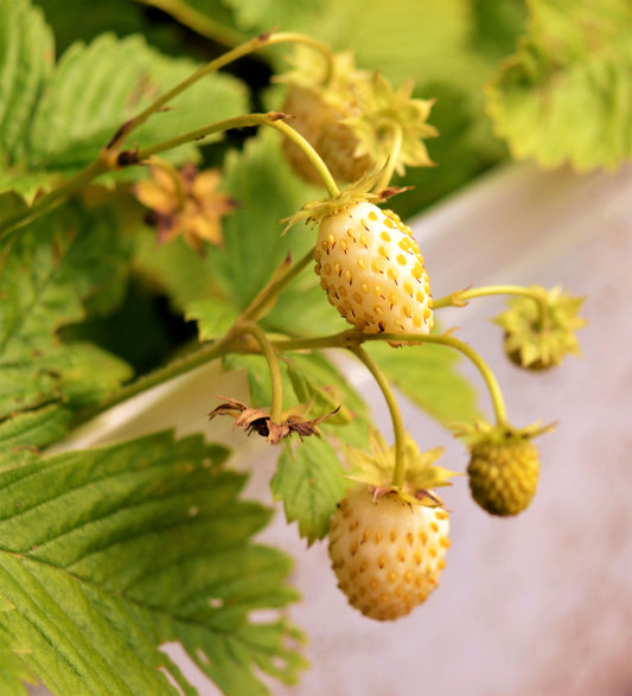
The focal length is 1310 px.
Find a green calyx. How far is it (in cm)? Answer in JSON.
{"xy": [414, 473], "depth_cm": 15.7}
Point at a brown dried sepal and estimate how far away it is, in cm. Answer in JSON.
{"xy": [266, 422], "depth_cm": 14.3}
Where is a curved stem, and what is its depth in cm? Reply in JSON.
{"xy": [409, 338], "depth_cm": 14.1}
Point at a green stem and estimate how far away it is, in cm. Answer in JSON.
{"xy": [208, 70], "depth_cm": 15.3}
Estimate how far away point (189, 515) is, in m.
0.179
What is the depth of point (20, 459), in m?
0.167
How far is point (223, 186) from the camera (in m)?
0.210
